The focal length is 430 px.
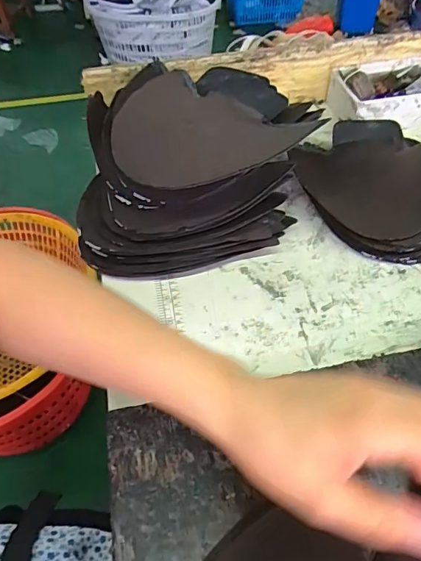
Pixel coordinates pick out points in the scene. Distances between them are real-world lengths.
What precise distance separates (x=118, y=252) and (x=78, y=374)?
0.173 metres

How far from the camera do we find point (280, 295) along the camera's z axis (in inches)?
17.19

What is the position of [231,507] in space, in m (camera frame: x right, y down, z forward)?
(0.015, 0.159, 0.299)

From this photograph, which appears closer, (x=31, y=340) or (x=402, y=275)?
(x=31, y=340)

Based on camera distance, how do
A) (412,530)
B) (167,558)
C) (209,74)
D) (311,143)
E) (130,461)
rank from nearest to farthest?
(412,530) → (167,558) → (130,461) → (209,74) → (311,143)

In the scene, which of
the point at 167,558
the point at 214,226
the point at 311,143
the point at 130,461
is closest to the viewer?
the point at 167,558

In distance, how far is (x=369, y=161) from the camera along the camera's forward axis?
19.15 inches

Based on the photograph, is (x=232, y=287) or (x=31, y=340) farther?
(x=232, y=287)

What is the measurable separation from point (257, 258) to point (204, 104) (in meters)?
0.170

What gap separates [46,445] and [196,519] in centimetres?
94.2

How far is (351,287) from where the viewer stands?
1.441 ft

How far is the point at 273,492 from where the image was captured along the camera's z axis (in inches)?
8.68

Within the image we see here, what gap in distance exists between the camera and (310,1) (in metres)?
2.149

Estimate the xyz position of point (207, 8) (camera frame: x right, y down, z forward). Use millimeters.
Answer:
(-6, -966, 1564)

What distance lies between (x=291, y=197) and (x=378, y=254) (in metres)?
0.130

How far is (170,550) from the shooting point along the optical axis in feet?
0.936

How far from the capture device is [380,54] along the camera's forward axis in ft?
1.977

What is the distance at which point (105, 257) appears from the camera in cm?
45.4

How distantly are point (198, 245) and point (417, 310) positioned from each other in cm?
22.8

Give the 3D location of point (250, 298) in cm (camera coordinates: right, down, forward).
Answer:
(4.1, 1.9, 43.4)

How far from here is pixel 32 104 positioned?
1.721 m

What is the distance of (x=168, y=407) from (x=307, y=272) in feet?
0.792

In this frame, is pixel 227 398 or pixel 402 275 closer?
pixel 227 398
